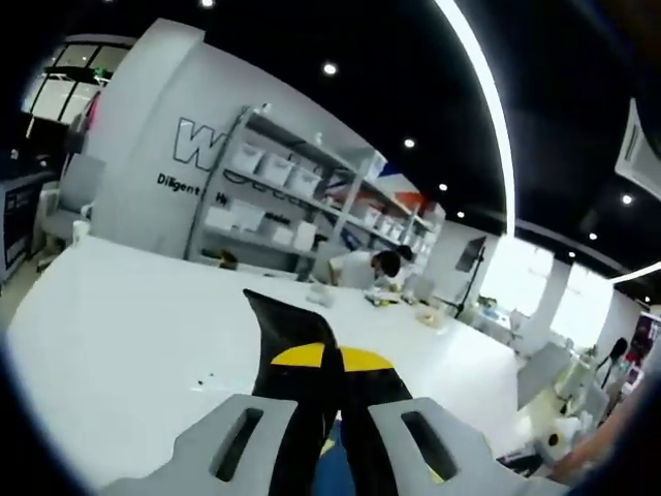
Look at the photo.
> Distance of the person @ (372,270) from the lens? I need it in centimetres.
179 centimetres
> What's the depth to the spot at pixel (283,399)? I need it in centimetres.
6 centimetres
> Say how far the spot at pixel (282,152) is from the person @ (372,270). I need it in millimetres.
1812 millimetres
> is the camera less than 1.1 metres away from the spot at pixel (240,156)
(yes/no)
no
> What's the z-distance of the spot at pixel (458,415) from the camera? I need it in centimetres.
40 centimetres
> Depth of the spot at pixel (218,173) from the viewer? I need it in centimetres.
158 centimetres
